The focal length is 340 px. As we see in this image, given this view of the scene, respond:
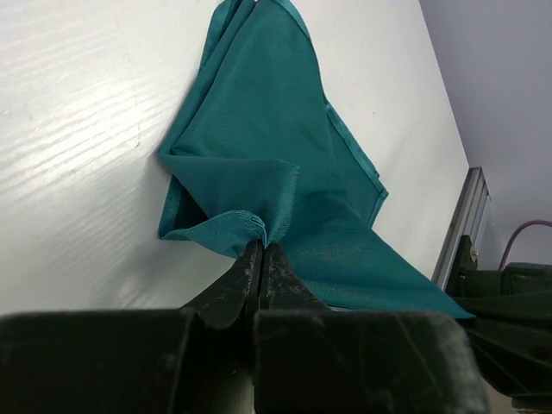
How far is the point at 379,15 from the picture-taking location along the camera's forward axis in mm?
424

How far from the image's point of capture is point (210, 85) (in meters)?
0.220

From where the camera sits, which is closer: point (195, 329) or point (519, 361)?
point (195, 329)

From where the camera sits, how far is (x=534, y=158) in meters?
0.630

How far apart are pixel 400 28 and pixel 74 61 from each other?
1.464ft

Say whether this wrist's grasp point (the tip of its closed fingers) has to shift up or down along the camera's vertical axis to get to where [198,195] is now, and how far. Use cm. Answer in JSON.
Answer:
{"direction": "up", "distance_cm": 2.5}

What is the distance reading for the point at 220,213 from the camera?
6.61 inches

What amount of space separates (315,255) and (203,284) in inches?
2.77

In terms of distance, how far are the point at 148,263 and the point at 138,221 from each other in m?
0.023

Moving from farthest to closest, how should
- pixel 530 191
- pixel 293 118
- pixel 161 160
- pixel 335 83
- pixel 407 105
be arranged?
pixel 530 191 → pixel 407 105 → pixel 335 83 → pixel 293 118 → pixel 161 160

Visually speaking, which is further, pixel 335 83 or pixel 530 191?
pixel 530 191

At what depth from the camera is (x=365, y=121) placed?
14.52 inches

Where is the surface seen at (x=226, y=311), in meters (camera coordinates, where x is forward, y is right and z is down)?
(0.074, -0.011, 0.022)

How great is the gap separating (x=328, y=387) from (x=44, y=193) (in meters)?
0.165

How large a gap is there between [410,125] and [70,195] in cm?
42.8

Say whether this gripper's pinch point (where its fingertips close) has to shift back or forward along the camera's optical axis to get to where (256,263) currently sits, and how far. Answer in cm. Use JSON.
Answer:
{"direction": "back", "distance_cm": 3.7}

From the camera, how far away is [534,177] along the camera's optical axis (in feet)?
2.133

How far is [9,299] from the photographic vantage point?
0.137 meters

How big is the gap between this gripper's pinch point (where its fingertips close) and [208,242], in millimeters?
38

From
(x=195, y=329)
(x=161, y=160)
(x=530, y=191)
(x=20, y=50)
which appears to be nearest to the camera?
(x=195, y=329)

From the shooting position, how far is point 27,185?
145mm

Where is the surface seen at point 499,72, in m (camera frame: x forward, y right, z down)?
(0.574, 0.381, -0.239)

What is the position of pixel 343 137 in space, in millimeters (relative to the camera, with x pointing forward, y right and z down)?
(331, 64, -73)

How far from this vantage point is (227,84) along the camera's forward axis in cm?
22.7

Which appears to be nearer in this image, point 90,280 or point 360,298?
point 90,280

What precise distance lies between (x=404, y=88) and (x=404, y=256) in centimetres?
22.8

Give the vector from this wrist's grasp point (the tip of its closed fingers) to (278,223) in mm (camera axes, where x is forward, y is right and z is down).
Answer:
(3, 6, -11)
